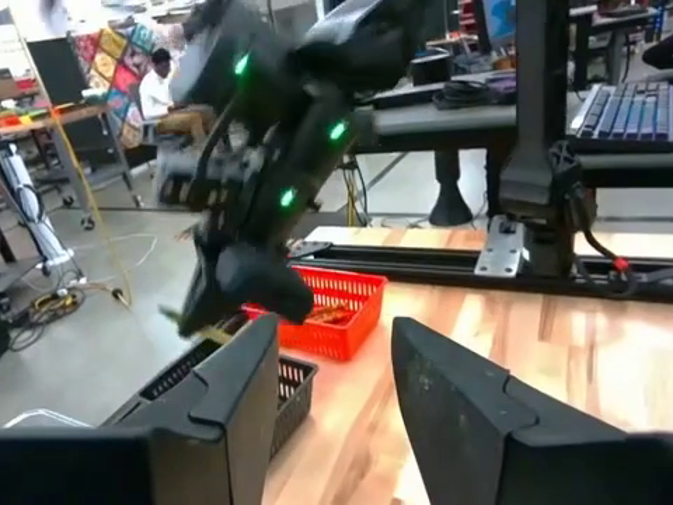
How far is the wooden bench seen at (628, 352) from where the picture was taken?

Looks like 18.5 inches.

Tell me the distance from the viewpoint to the red bin seen at (327, 309).

I'd say 23.7 inches.

The point at (394, 197) further away than the point at (428, 271)? (Y/N)

Y

Depth of the point at (436, 204) from the viewer?

Somewhere near 110.0 inches.

What's the depth of the point at (91, 359) in this frame?

The point at (91, 359) sits about 82.3 inches away.

Report the depth value at the point at (460, 246).

Maybe 27.8 inches.

